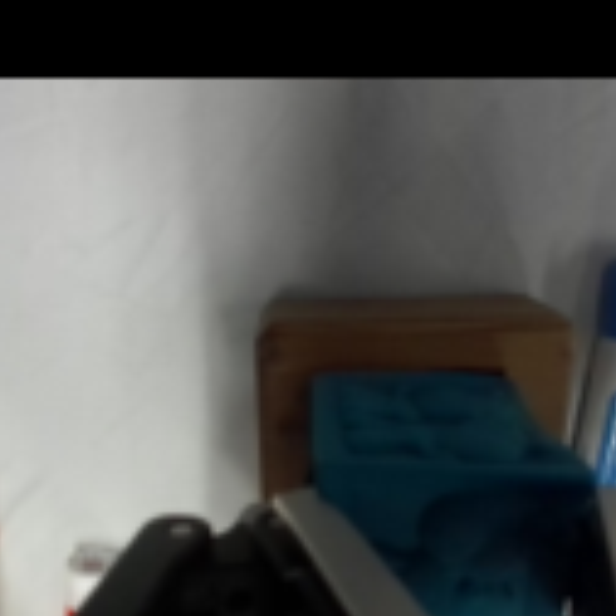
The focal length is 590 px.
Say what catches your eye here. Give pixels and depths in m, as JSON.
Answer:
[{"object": "block", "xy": [413, 359], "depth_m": 0.159}, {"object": "cube", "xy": [442, 506], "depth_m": 0.110}]

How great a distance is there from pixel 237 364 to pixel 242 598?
98mm

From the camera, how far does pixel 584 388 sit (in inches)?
7.84

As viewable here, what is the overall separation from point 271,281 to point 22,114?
0.286 ft

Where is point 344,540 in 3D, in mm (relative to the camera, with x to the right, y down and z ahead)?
(6, 39, 95)

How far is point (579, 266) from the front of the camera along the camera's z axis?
19.3cm

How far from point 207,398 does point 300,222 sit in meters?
0.065

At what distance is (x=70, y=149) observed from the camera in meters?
0.183

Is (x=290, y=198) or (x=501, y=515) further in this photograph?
(x=290, y=198)

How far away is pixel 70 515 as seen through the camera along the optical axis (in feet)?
0.668

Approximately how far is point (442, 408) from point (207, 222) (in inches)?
3.76

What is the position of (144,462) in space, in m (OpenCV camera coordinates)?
(-0.058, 0.054, 0.201)

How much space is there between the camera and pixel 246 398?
0.649 ft

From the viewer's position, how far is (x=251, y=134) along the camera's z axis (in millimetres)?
184

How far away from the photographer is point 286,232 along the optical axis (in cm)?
18.9

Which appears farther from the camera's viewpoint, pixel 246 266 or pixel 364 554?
pixel 246 266

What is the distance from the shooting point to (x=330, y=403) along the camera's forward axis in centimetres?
13.7

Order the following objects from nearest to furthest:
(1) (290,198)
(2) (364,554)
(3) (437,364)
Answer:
1. (2) (364,554)
2. (3) (437,364)
3. (1) (290,198)
